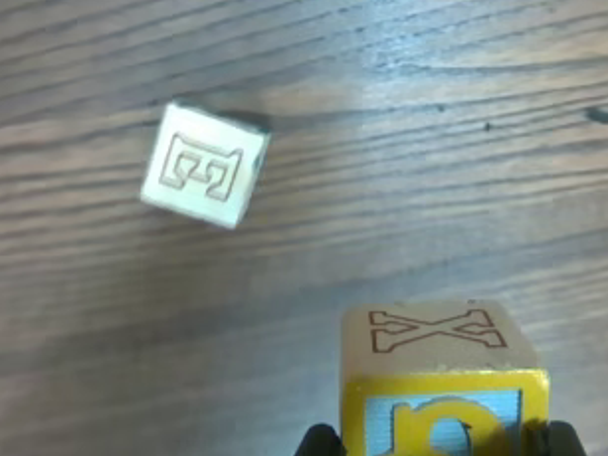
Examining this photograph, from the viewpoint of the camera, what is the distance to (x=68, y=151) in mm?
233

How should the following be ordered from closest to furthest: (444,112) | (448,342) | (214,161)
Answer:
(448,342) → (214,161) → (444,112)

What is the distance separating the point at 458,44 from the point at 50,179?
14.6cm

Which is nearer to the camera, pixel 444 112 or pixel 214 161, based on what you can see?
pixel 214 161

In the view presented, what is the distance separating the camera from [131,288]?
0.787ft

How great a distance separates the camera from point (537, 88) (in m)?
0.22

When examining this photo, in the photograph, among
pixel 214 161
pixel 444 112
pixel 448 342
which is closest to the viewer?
pixel 448 342

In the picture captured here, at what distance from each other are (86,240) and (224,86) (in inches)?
2.80

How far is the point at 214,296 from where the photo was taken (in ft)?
0.79

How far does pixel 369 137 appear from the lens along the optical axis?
229 millimetres

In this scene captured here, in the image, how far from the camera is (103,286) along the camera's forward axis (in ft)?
0.79

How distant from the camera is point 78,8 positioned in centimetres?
22.5

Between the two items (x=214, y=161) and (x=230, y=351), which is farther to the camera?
(x=230, y=351)

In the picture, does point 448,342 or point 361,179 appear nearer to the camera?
point 448,342

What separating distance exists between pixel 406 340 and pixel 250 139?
0.12 m

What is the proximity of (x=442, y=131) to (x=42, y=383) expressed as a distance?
167 millimetres

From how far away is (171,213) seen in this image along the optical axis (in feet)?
0.77

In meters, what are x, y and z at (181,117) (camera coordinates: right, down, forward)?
(-0.035, -0.032, 0.200)

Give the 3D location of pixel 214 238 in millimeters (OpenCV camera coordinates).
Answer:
(-30, 4, 236)

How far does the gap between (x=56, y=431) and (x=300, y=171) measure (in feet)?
0.42

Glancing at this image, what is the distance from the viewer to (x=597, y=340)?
0.789 feet

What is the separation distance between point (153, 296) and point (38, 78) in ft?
0.27

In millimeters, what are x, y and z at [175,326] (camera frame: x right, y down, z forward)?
(-44, 35, 242)
